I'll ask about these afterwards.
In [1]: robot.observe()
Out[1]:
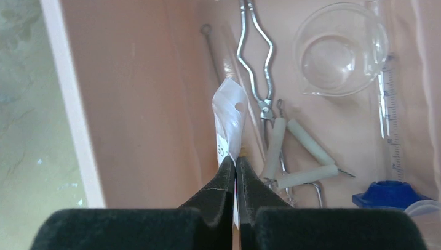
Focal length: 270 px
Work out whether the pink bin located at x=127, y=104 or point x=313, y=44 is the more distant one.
Point x=313, y=44.

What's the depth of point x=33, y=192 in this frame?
34.1 cm.

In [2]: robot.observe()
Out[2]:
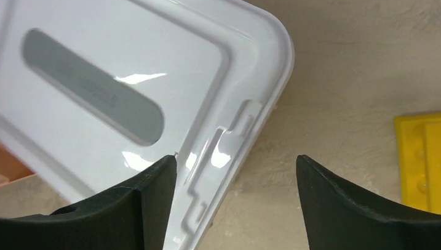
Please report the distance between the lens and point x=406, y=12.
26.3 cm.

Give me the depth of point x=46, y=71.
24.4 cm.

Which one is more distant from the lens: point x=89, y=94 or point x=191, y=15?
Point x=89, y=94.

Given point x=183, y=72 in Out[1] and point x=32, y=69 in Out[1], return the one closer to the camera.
Point x=183, y=72 in Out[1].

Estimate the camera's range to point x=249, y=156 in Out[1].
25.3 cm.

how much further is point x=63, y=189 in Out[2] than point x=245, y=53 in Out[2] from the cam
7.0 cm.

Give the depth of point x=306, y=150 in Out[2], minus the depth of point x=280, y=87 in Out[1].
6.7 cm.

